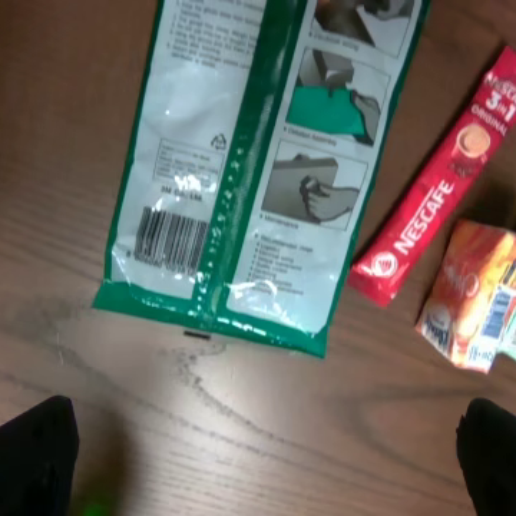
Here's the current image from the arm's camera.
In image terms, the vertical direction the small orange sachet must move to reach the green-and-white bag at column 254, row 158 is up.
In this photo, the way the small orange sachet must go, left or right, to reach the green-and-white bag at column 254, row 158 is left.
